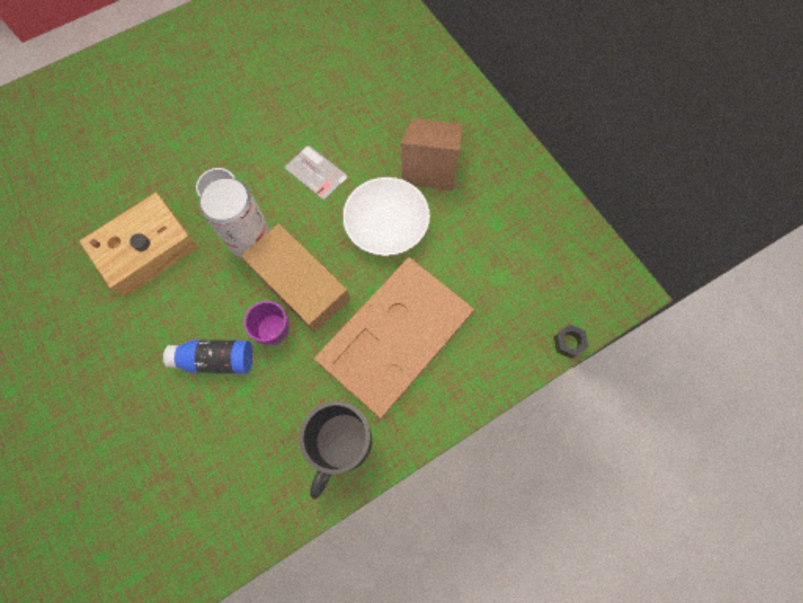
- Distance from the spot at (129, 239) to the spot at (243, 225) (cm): 18.9
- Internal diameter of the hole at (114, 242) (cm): 1.9
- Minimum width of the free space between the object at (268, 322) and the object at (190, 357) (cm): 0.7
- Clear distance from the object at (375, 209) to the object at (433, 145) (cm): 1.2
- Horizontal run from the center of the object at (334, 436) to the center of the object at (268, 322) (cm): 18.2
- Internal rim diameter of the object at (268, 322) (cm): 5.0
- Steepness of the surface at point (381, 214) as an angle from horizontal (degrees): 1
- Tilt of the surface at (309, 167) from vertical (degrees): 90
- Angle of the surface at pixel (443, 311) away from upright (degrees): 90
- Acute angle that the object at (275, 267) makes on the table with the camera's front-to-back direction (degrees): 44
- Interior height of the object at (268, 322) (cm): 4.3
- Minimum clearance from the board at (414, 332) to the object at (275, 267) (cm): 2.4
